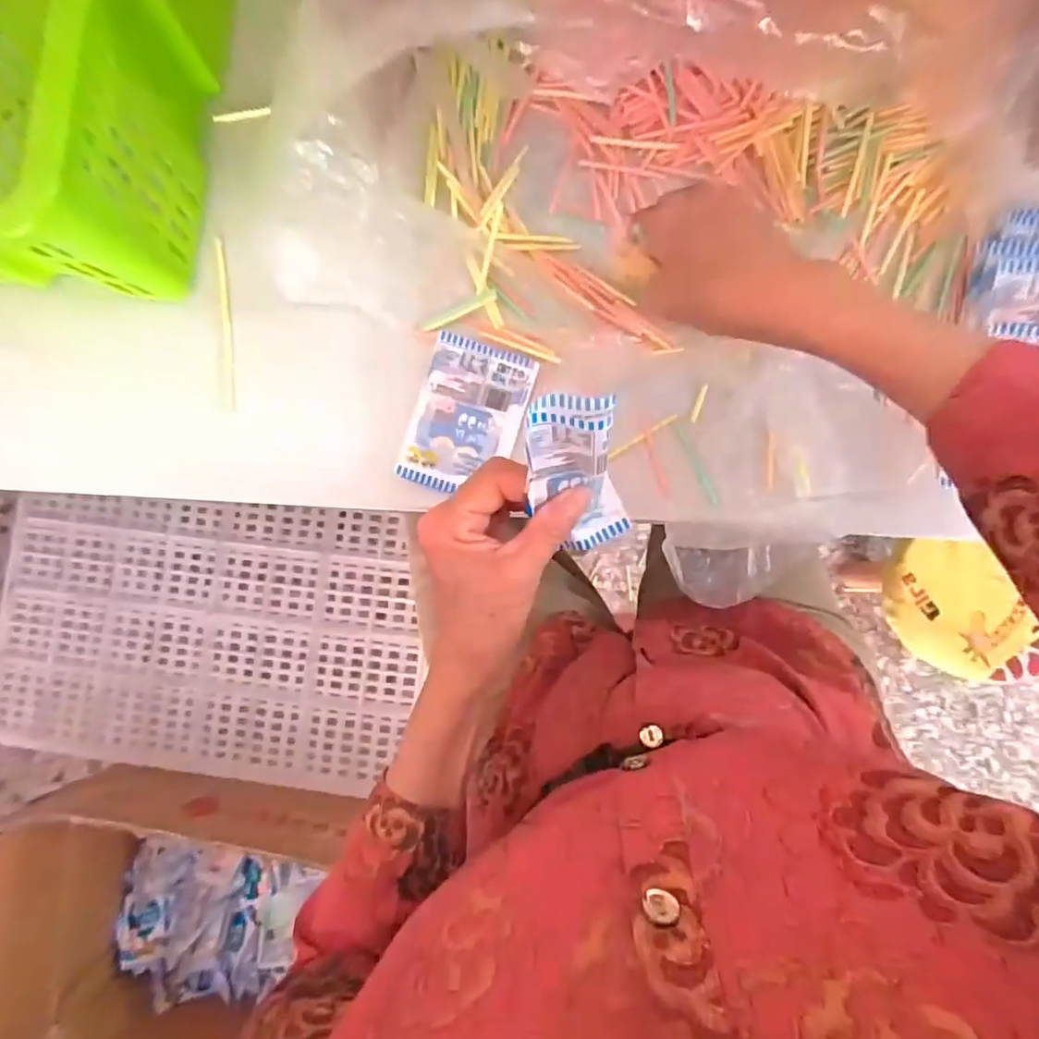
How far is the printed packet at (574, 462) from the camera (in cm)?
30.4
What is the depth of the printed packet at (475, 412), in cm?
41.1
